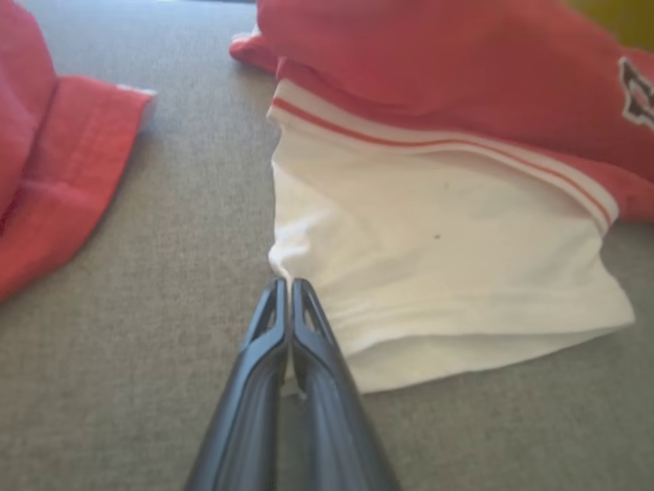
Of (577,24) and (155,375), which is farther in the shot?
(577,24)

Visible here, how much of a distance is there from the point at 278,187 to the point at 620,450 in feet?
0.479

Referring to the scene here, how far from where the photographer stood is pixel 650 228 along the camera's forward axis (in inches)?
7.03

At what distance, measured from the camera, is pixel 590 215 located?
141 mm

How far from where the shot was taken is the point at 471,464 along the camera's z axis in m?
0.098

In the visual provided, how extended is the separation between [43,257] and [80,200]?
0.022 m

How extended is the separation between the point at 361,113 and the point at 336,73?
0.81 inches

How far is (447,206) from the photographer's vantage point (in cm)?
13.8

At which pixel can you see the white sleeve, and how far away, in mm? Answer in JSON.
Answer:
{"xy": [431, 259], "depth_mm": 126}

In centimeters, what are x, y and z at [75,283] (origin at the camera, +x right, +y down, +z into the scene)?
(-7.7, 1.2, 9.3)

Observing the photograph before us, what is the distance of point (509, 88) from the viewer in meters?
0.137

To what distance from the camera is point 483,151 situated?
14.4 cm

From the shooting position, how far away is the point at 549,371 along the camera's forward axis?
0.119 metres

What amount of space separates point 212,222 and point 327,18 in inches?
3.30

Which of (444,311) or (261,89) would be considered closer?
(444,311)

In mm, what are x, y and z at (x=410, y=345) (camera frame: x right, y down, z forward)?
(26, 31, 108)

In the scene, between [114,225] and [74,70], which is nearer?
[114,225]

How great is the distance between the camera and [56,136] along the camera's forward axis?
10.4cm
